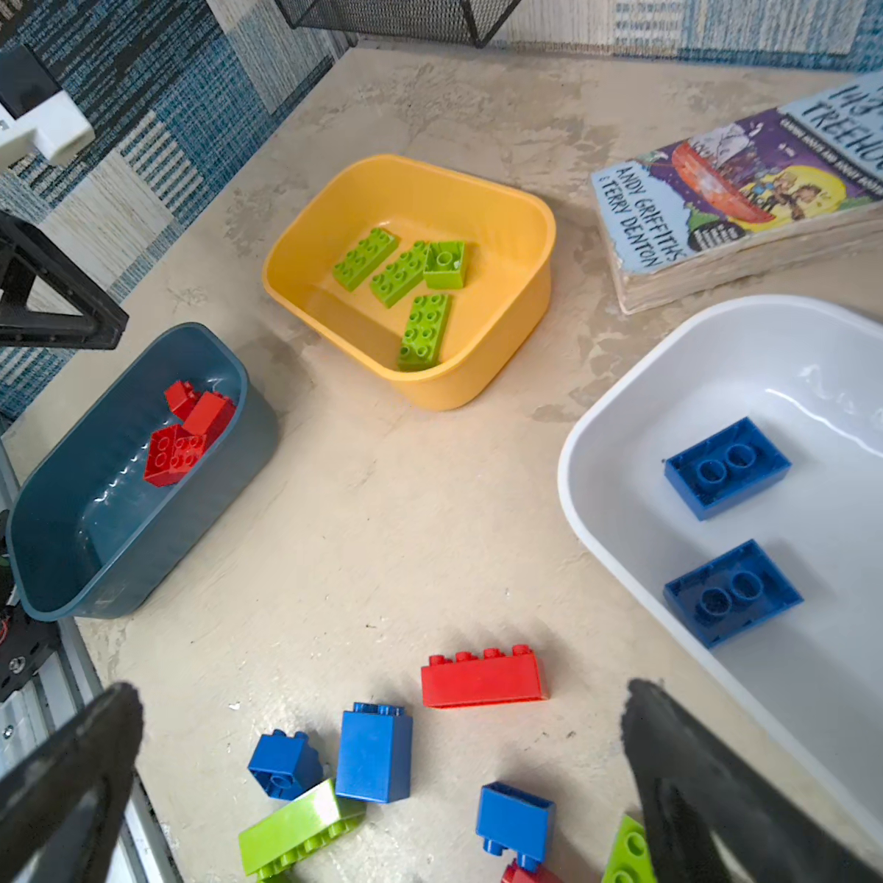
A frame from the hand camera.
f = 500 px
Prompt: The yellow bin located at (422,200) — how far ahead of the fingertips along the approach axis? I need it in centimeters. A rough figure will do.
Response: 44

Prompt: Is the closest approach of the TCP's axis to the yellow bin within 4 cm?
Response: no

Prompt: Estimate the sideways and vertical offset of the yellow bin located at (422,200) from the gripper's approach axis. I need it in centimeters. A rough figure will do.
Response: 3 right and 7 up

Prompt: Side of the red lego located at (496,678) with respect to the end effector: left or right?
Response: right

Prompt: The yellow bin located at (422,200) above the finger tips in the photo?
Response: yes

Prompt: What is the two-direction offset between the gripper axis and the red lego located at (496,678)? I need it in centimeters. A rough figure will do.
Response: 6 right and 14 down

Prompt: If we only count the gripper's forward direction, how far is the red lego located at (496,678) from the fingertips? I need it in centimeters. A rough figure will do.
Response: 12

